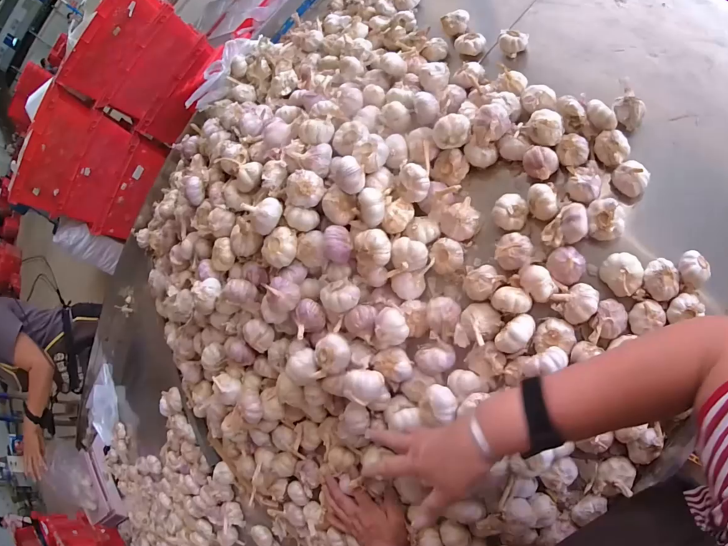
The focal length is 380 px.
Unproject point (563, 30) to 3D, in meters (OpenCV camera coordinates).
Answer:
(0.330, -0.436, 0.508)

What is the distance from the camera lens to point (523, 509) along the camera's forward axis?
1.274ft

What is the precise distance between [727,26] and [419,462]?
859mm

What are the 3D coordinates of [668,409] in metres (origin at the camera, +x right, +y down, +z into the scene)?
(0.225, 0.115, 0.212)

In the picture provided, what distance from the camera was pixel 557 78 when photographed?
50.9 cm

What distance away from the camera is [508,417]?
283 mm

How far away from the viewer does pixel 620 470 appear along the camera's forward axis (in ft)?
1.16

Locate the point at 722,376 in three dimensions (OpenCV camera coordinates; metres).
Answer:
(0.244, 0.083, 0.173)

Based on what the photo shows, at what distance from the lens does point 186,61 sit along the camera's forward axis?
158.0 centimetres

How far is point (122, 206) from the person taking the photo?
1.90 m

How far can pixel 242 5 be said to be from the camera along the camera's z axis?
191.9cm

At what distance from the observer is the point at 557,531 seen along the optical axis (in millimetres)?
377

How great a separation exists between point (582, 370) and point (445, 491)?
161 mm

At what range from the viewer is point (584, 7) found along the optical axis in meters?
0.49

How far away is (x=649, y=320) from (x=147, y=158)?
2.34 meters
